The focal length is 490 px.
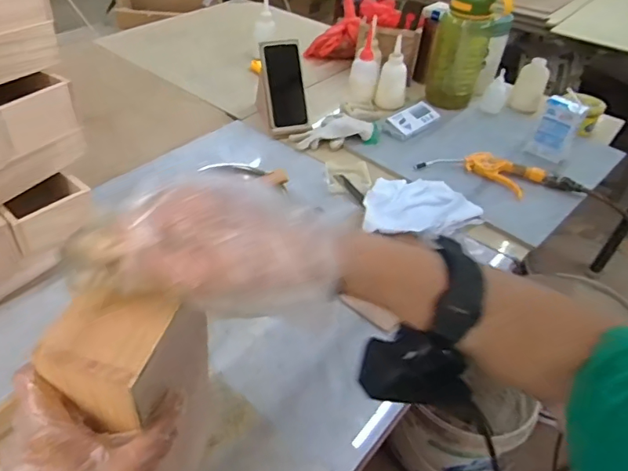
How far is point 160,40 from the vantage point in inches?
55.05

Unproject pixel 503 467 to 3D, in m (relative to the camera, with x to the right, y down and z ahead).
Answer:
(0.424, 0.521, 1.190)

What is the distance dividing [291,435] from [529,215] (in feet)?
1.89

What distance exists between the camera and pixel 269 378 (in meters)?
0.55

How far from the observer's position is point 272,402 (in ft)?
1.79

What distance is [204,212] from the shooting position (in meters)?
0.25

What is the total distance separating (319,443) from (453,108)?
86.0 cm

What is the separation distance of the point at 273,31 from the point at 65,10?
618 millimetres

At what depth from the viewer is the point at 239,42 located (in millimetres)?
1266

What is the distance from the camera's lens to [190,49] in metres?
1.32

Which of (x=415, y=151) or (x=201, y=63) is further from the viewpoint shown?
(x=201, y=63)

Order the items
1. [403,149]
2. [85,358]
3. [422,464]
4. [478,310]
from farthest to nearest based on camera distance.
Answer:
1. [422,464]
2. [403,149]
3. [478,310]
4. [85,358]

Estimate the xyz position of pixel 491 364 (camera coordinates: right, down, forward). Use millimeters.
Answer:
(108, 78, 318)

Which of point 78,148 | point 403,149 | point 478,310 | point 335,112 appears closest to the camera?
point 478,310

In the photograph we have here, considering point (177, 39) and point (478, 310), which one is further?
point (177, 39)

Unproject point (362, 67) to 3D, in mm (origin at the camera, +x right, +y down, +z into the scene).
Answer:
(108, -381, 1088)

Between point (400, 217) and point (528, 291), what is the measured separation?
47.2 centimetres

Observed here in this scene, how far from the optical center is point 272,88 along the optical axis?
0.97 metres

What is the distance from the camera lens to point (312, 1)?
2.57 m

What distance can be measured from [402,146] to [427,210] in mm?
198

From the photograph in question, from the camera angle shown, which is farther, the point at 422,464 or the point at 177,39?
the point at 177,39

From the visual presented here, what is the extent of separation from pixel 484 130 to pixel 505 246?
0.42 meters

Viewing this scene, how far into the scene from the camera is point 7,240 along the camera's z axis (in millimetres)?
560
